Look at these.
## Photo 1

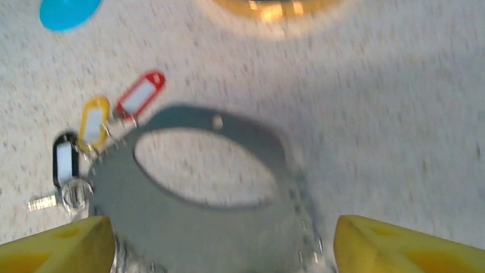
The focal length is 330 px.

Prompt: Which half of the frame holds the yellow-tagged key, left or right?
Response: Left

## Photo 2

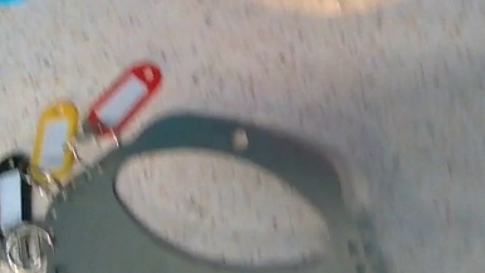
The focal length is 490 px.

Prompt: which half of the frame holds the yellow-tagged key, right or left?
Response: Left

